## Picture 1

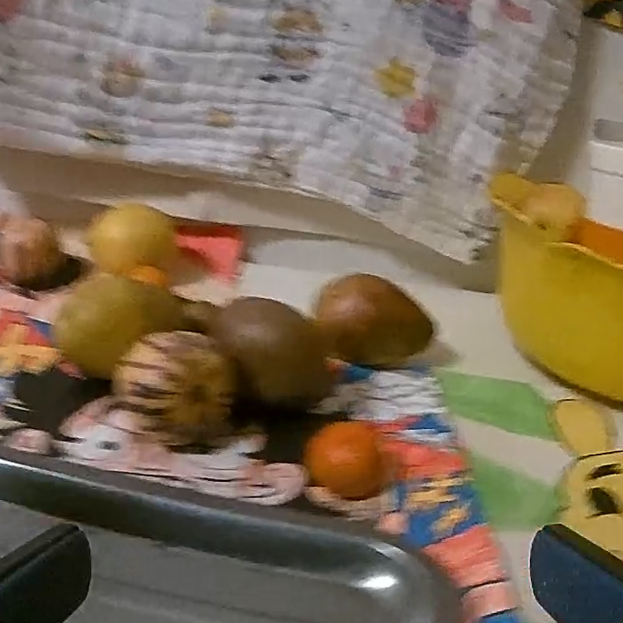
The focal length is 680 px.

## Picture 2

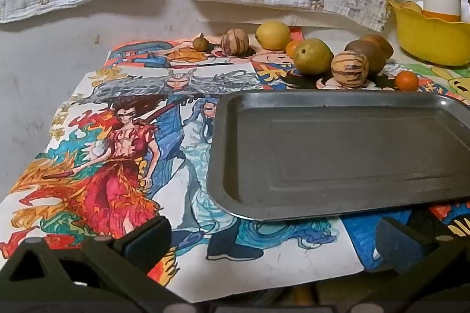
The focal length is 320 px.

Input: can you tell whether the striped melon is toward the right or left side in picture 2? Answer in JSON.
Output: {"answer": "right"}
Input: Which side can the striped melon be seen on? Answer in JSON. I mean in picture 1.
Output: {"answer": "left"}
